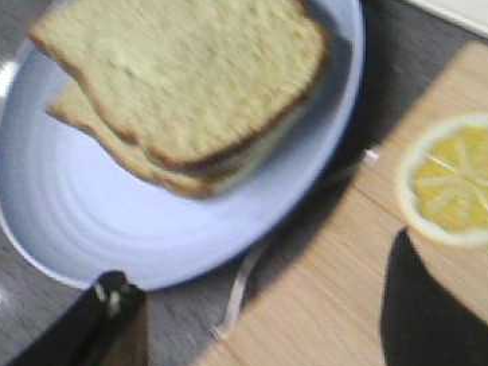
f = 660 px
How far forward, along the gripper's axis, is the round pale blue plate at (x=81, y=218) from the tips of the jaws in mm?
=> 223 mm along the approach axis.
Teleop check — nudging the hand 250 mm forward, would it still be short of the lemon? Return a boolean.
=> false
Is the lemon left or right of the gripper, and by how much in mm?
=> Around 87 mm right.
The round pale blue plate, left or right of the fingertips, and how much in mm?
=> Something like 94 mm left.
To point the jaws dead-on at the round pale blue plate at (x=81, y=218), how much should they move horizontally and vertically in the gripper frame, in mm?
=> The gripper should go 94 mm left and 100 mm down.
